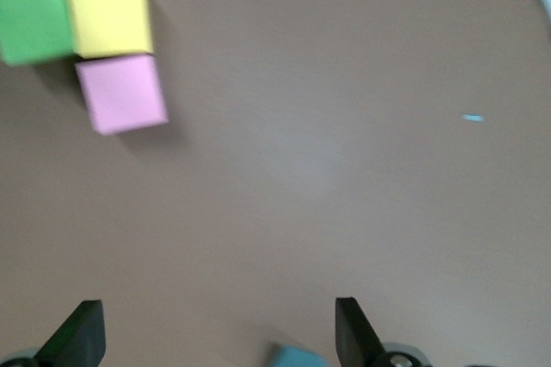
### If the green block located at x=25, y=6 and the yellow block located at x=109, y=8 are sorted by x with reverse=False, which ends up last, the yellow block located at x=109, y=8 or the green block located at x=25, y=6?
The yellow block

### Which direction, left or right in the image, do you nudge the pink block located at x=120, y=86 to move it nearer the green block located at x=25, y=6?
Left

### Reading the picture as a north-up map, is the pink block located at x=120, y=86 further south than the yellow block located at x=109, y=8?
Yes

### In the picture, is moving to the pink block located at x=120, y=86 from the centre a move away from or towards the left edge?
Towards

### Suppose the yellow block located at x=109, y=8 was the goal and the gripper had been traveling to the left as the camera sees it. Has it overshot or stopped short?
Stopped short

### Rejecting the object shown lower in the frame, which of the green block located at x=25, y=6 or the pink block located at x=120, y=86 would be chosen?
The green block

